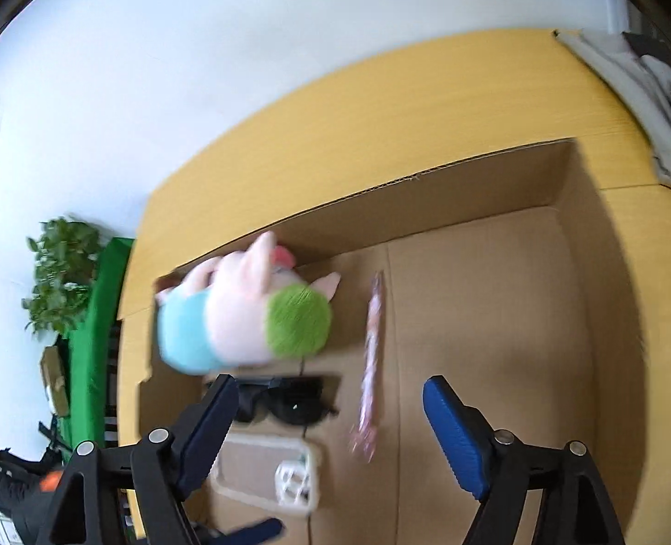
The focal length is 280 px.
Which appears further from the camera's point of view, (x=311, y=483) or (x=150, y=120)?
(x=150, y=120)

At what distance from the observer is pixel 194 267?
0.868ft

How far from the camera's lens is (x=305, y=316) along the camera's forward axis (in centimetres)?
20.1

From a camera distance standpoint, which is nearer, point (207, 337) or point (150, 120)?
point (207, 337)

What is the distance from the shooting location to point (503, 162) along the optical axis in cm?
15.7

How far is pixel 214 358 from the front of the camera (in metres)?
0.23

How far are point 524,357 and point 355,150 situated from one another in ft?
0.95

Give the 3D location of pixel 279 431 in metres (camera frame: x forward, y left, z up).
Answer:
(0.241, 0.055, -0.153)

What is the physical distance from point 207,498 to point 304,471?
0.18m

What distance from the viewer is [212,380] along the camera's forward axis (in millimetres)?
306

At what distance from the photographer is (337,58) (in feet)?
1.37

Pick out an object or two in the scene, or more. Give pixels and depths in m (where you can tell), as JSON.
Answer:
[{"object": "plant", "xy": [62, 269]}, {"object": "cardboard box", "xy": [496, 334], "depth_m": 0.186}, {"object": "yellow wooden table", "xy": [380, 122], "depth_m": 0.330}, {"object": "pink pen", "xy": [369, 371], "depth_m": 0.220}, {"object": "white phone case", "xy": [270, 472], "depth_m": 0.227}]

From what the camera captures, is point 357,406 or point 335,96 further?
point 335,96

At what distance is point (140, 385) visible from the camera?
0.817 feet

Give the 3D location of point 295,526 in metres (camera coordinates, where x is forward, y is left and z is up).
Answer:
(0.193, 0.038, -0.247)

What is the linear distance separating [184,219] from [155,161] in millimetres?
272

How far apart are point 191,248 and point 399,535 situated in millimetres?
490

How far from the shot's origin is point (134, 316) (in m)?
0.50
